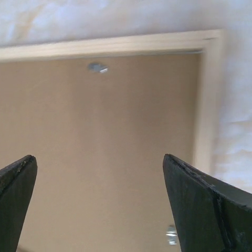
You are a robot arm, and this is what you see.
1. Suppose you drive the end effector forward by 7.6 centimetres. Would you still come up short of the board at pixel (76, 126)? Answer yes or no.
yes
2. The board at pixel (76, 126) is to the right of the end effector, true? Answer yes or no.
no
